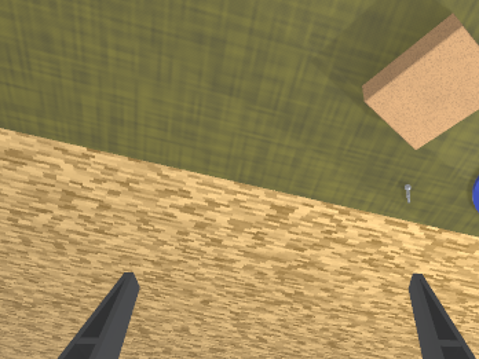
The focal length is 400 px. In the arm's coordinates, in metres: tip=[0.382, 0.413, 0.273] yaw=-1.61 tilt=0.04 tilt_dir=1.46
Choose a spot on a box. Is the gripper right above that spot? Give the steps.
Box: at (434, 84)
Spot straight below the gripper: (299, 41)
Gap right in the image: about 0.097 m
Gap up in the image: about -0.020 m
Image right, in the arm's axes = (cos(yaw), sin(yaw)) = (cos(-1.61), sin(-1.61)) = (-0.039, -0.999)
Image up, in the arm's axes = (-sin(yaw), cos(yaw)) = (0.999, -0.039)
Move = gap right * image right + gap up * image up = 0.097 * (-0.039, -0.999) + (-0.020) * (0.999, -0.039) = (-0.024, -0.096) m
Goal = tip + move = (0.382, 0.413) + (-0.024, -0.096) = (0.358, 0.317) m
Distance to move = sqrt((-0.024)^2 + (-0.096)^2) = 0.099 m
Lined up (within 0.02 m)? 0.099 >= 0.02, so no
